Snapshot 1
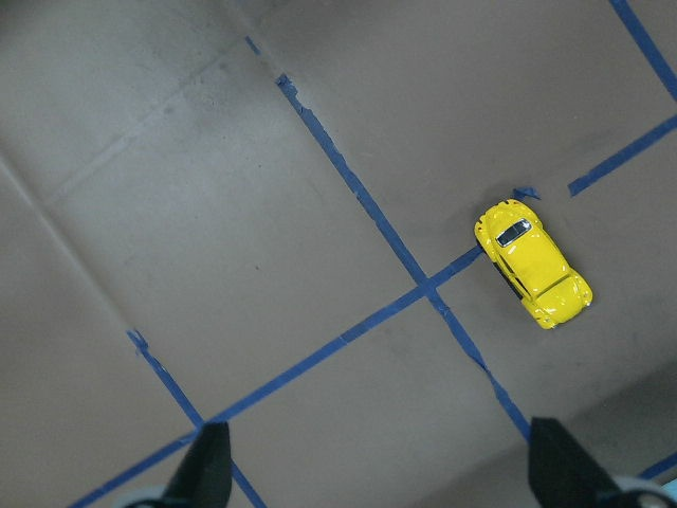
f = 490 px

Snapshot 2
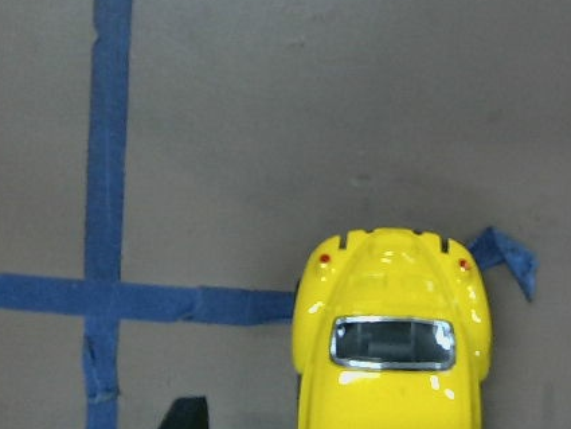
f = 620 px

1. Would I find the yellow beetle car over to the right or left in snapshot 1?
Right.
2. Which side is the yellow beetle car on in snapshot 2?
Right.
